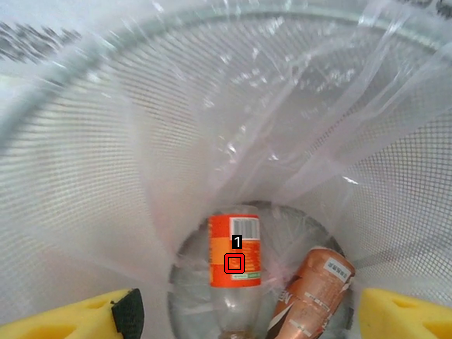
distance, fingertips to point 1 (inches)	8.9
